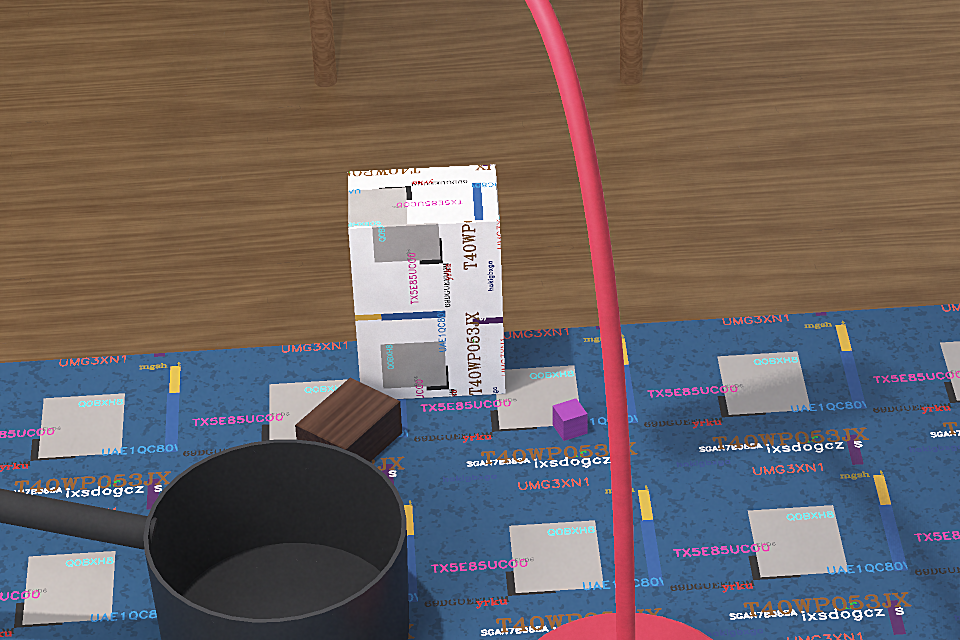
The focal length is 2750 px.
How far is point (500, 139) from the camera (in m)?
3.317
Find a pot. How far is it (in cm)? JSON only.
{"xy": [259, 544], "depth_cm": 189.0}
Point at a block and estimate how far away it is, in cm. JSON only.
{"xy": [354, 420], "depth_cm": 194.6}
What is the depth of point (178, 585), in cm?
185.1
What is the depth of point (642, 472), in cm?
194.3
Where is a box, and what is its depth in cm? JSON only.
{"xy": [427, 280], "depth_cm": 194.1}
